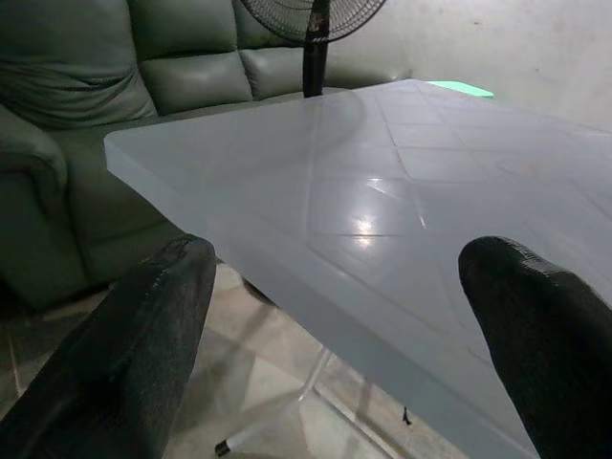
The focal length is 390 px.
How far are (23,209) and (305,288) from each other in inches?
37.58

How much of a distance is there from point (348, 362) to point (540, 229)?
0.828 feet

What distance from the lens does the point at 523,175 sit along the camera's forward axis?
49.6 cm

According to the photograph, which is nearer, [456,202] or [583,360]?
[583,360]

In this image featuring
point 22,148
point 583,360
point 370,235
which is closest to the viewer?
point 583,360

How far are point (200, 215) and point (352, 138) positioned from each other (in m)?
0.295

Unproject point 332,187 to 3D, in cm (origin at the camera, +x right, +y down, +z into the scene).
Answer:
(3.0, -4.0, 40.7)

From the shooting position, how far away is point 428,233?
34.5cm

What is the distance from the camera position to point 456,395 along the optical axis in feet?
0.665

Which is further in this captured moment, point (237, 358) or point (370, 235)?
point (237, 358)

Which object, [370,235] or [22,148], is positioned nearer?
[370,235]

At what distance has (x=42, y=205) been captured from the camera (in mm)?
958

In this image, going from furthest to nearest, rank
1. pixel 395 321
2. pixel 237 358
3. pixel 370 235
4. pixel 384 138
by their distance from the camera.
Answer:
pixel 237 358 > pixel 384 138 > pixel 370 235 > pixel 395 321

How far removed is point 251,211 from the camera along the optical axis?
35.1 centimetres

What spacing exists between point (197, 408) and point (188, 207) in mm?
761

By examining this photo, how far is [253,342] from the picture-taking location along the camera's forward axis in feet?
3.679

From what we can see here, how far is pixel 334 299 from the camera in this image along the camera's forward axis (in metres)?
0.259

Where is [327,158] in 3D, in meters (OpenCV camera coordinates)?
(0.030, -0.084, 0.478)

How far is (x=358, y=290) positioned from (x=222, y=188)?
0.609 feet

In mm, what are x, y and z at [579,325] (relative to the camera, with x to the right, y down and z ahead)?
(46, 16, 64)

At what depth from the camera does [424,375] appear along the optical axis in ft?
0.700

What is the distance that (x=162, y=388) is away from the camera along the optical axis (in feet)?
0.231

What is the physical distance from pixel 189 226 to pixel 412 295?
0.203 meters
